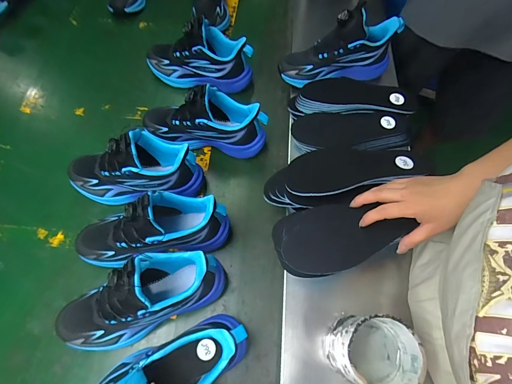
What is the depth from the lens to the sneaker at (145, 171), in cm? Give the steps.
Edges: (69, 181), (201, 167)
Physical size across the view ~ 23.8 cm
Size in the image = sqrt((201 - 69)**2 + (181 - 167)**2) = 133 px
Focal length ~ 290 px
Distance = focal length * physical size / size in the image = 290 * 23.8 / 133 = 51.9 cm
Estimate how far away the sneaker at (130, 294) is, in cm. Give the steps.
Edges: (60, 338), (215, 257)
Physical size across the view ~ 25.0 cm
Size in the image = sqrt((215 - 60)**2 + (338 - 257)**2) = 175 px
Distance = focal length * physical size / size in the image = 290 * 25.0 / 175 = 41.4 cm
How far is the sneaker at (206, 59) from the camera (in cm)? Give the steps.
Edges: (146, 55), (252, 55)
Physical size across the view ~ 23.9 cm
Size in the image = 252 - 146 = 106 px
Distance = focal length * physical size / size in the image = 290 * 23.9 / 106 = 65.4 cm
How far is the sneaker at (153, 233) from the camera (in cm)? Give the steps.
Edges: (74, 243), (229, 218)
Physical size across the view ~ 25.0 cm
Size in the image = sqrt((229 - 74)**2 + (243 - 218)**2) = 157 px
Distance = focal length * physical size / size in the image = 290 * 25.0 / 157 = 46.2 cm
